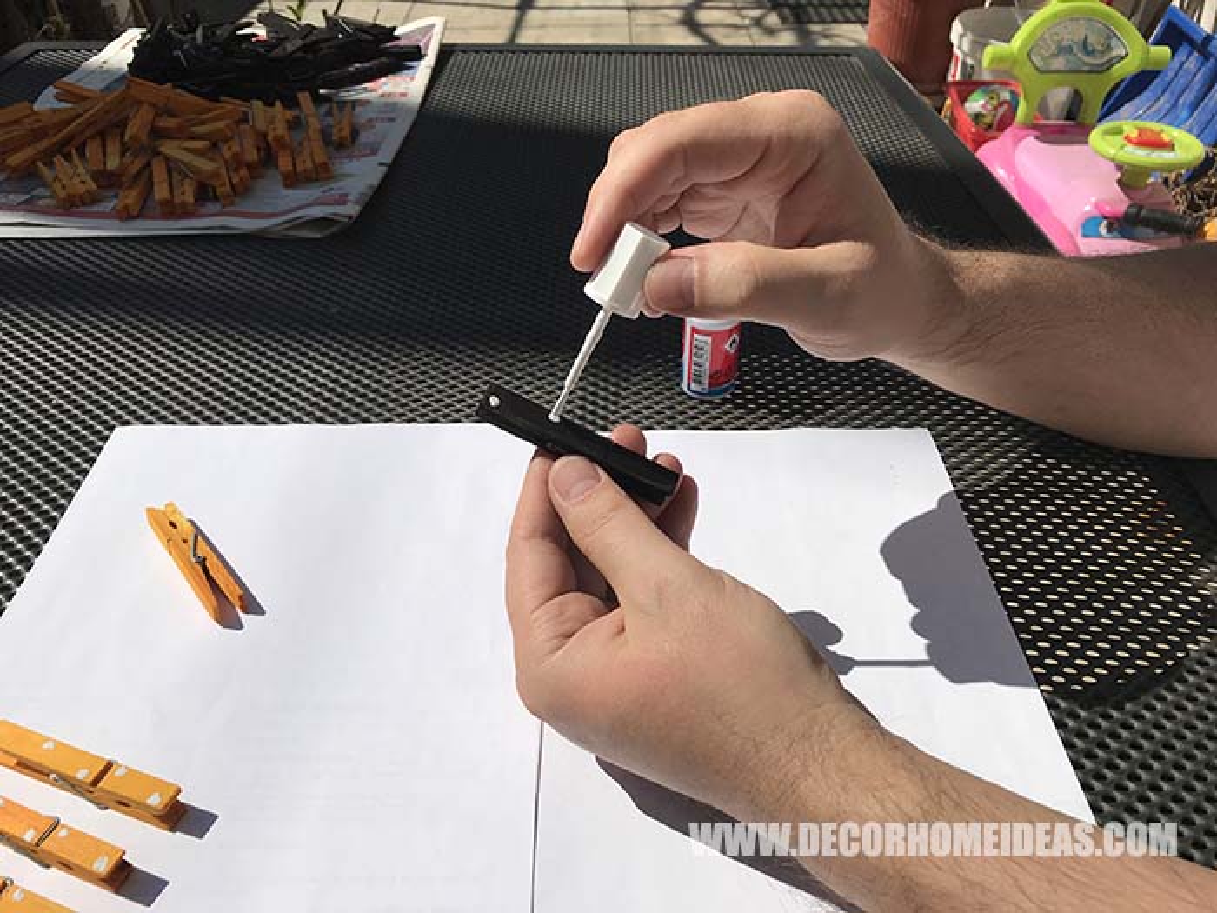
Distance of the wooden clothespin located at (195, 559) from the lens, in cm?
54.6 cm
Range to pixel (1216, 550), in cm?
55.5 cm
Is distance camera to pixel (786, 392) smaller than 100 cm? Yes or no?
Yes
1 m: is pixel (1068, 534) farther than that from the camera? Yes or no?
No
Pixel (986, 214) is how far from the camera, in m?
0.751 m
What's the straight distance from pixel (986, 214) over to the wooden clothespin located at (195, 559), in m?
0.509 m
